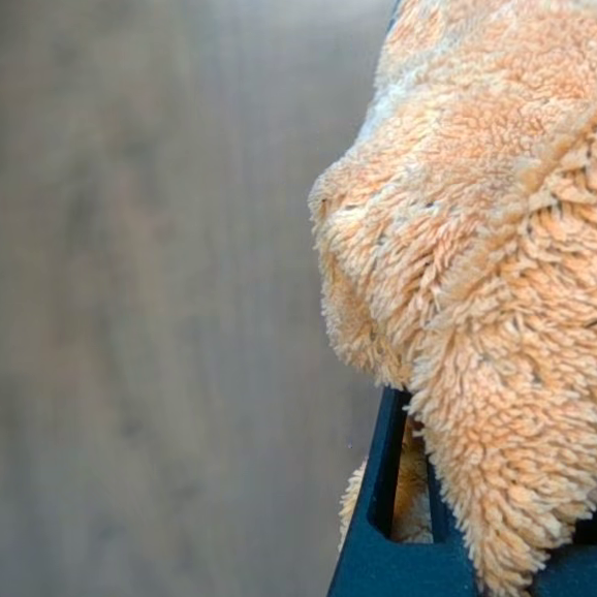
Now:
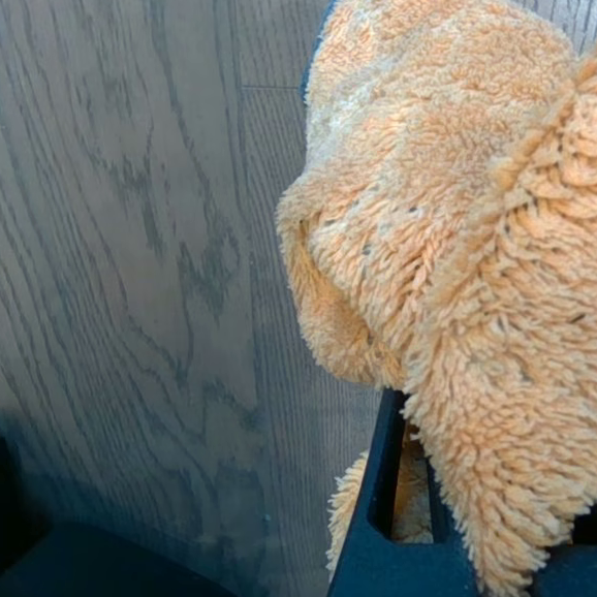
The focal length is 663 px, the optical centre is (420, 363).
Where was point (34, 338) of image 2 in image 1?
out of view
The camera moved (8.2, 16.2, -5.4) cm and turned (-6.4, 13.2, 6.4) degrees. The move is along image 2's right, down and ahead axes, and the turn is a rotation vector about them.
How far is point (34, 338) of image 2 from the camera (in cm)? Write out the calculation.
Match in image 1: out of view, so can't triangulate
Estimated depth ≈ 45.0 cm
